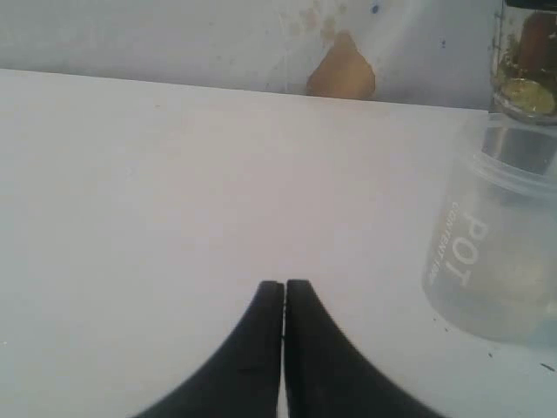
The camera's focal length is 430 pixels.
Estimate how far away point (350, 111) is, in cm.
66.2
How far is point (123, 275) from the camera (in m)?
0.340
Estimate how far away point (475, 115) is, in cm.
67.6
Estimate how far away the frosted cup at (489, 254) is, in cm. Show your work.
True span ≈ 16.2 cm
Opposite edges: (489, 115), (489, 338)
Span in the image = 338 − 115 = 223 px
Depth = focal length × true span ÷ span in the image = 430 × 16.2 ÷ 223 = 31.2 cm
